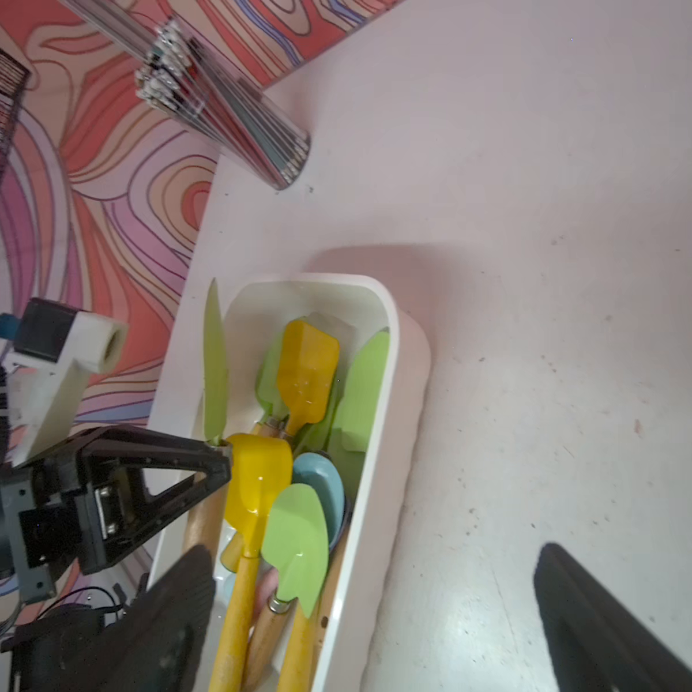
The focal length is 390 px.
gripper translation to the wooden handle at pixel (236, 623): 11.5 centimeters to the left; 24.9 centimeters down; 12.9 centimeters forward.
the white storage box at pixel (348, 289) left-right relation to gripper: Left.
forward distance from the jaw tips along the gripper's axis to the white storage box: 22.7 centimeters.
the shovel at pixel (259, 474) ahead of fingertips along the gripper's pointing direction: 19.4 centimeters.
